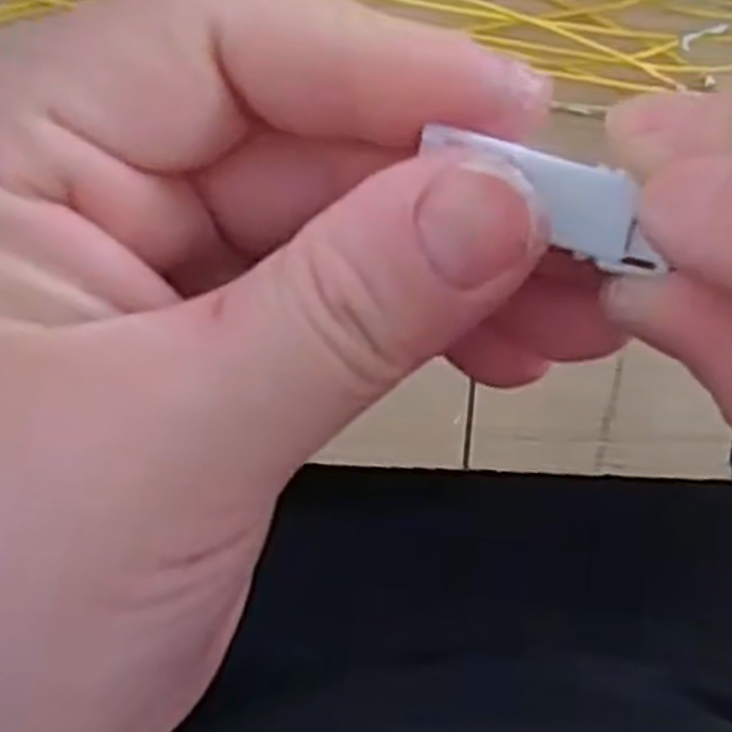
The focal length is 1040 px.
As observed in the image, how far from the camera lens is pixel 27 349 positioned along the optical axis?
112mm

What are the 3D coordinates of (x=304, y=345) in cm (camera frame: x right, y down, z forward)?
(-0.6, -0.3, 11.1)

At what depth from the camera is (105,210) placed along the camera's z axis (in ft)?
0.39

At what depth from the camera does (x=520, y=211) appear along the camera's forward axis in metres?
0.11

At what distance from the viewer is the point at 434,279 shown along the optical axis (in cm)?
11.3

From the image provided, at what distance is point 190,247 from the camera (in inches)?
5.12

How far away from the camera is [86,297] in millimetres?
117

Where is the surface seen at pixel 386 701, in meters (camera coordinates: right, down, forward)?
(0.006, 0.084, 0.272)

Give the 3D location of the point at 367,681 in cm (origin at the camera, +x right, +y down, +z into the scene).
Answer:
(0.1, 8.5, 29.3)

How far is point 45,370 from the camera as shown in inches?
4.41

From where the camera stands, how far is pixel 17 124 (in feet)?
0.37

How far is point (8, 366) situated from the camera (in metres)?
0.11
